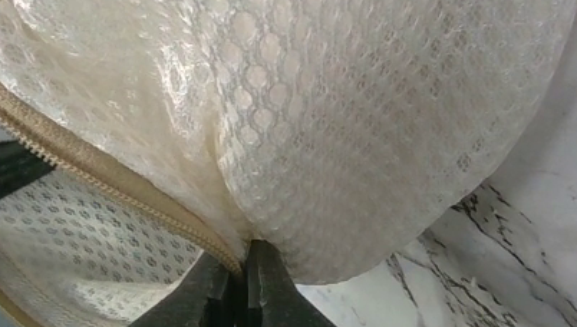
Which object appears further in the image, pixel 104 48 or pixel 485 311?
pixel 485 311

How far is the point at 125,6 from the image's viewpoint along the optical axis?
9.5 centimetres

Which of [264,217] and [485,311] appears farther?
[485,311]

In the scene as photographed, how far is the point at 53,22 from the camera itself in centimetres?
9.3

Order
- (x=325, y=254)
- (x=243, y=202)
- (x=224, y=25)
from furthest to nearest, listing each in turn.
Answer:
(x=325, y=254) > (x=243, y=202) > (x=224, y=25)

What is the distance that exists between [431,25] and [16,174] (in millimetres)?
104

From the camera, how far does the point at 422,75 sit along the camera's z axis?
0.107 m

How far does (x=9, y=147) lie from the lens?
156 millimetres

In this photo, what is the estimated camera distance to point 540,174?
0.133 m

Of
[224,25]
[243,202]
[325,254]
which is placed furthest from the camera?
[325,254]

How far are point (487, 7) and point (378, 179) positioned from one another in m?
0.038

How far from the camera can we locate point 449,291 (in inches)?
6.34

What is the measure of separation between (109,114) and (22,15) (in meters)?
0.020

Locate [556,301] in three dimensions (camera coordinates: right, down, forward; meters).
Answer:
(0.059, 0.031, 0.139)

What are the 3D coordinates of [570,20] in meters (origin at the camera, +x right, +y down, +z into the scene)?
(0.052, -0.026, 0.115)

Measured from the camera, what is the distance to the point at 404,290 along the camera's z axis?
173mm

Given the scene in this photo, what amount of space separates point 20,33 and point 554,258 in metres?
0.115

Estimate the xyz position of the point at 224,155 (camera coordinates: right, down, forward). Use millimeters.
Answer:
(-11, -1, 109)

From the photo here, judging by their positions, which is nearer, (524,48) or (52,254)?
(524,48)

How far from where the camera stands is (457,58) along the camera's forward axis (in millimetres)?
108

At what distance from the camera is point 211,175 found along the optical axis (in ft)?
0.369
